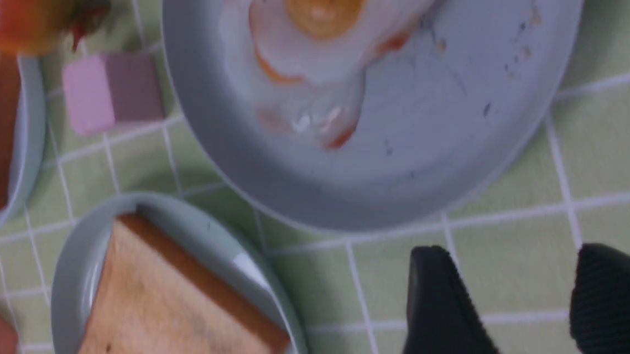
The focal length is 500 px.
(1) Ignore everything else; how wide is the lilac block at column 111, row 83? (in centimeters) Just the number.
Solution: 5.0
